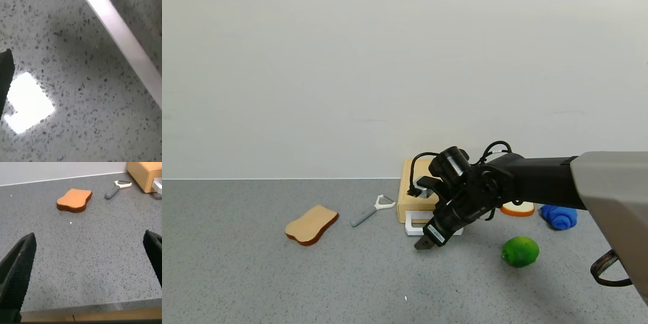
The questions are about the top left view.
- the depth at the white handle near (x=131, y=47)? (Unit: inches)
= 5.4
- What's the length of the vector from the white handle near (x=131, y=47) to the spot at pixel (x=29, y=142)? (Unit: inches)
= 5.0
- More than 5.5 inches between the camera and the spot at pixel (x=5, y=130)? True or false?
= True
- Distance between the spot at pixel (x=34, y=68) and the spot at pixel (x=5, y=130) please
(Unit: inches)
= 2.5
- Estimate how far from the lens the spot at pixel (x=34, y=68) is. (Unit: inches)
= 7.2
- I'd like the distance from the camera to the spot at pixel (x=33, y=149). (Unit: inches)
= 7.9
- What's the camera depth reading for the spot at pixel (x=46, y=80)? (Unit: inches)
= 7.3
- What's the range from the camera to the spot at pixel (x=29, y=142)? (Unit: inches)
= 7.8
